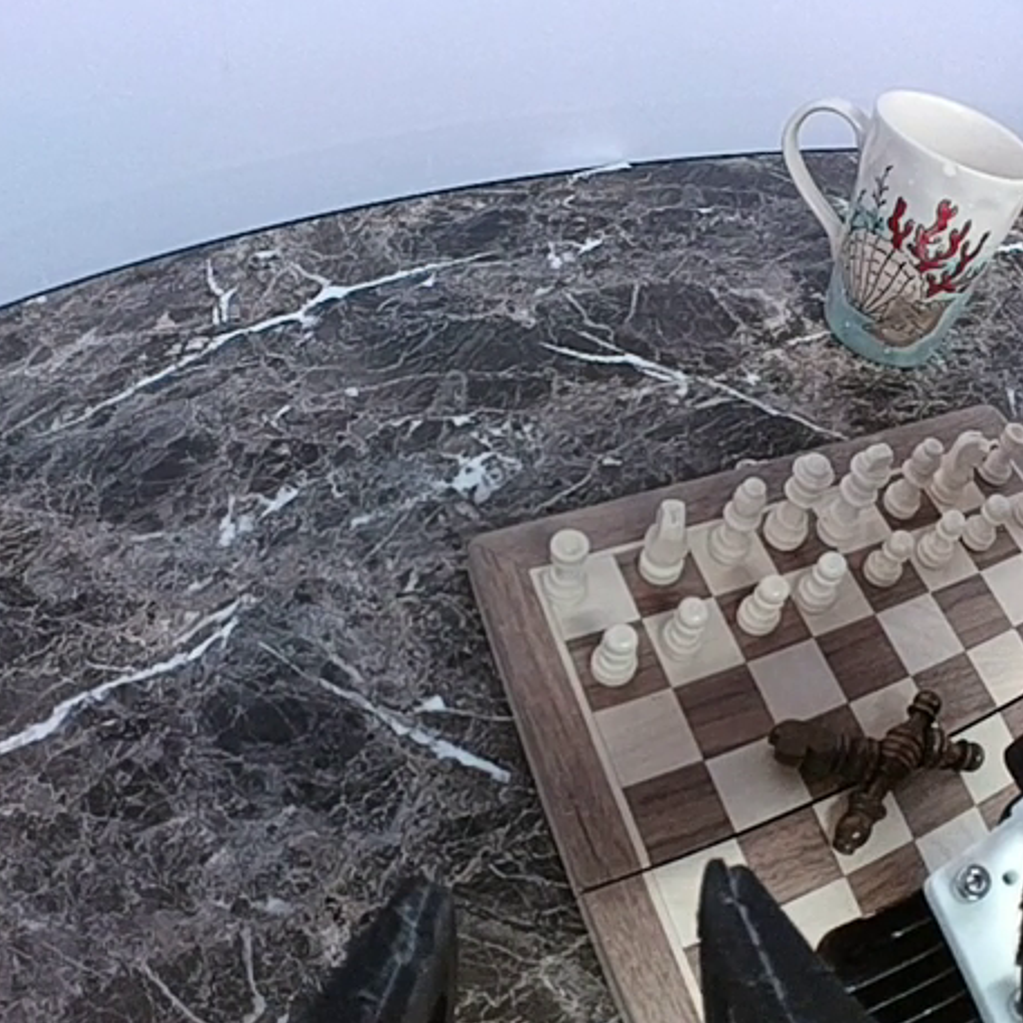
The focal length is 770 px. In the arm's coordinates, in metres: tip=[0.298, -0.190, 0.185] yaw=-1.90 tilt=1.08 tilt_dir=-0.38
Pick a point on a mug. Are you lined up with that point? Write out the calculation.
Mug: pixel (945, 182)
Going straight down, the gripper lands at: (534, 967)
Gap right in the picture ≈ 0.183 m
Gap up in the picture ≈ 0.293 m
Picture right, in the arm's axes = (cos(yaw), sin(yaw)) = (cos(-1.90), sin(-1.90)) = (-0.323, -0.946)
Picture up, in the arm's axes = (-sin(yaw), cos(yaw)) = (0.946, -0.323)
Move = gap right · picture right + gap up · picture up = 0.183 · (-0.323, -0.946) + 0.293 · (0.946, -0.323) = (0.218, -0.268) m
Goal = tip + move = (0.298, -0.190) + (0.218, -0.268) = (0.516, -0.458) m
Length of the move = √(0.218² + (-0.268)²) = 0.345 m
Lined up (within 0.02 m)? 0.345 ≥ 0.02, so no
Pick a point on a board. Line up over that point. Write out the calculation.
Board: pixel (661, 780)
Going straight down, the gripper lands at: (534, 967)
Gap right in the picture ≈ 0.042 m
Gap up in the picture ≈ 0.063 m
Picture right, in the arm's axes = (cos(yaw), sin(yaw)) = (cos(-1.90), sin(-1.90)) = (-0.323, -0.946)
Picture up, in the arm's axes = (-sin(yaw), cos(yaw)) = (0.946, -0.323)
Move = gap right · picture right + gap up · picture up = 0.042 · (-0.323, -0.946) + 0.063 · (0.946, -0.323) = (0.046, -0.060) m
Goal = tip + move = (0.298, -0.190) + (0.046, -0.060) = (0.344, -0.250) m
Length of the move = √(0.046² + (-0.060)²) = 0.076 m
Already lined up (within 0.02 m)? 0.076 ≥ 0.02, so no
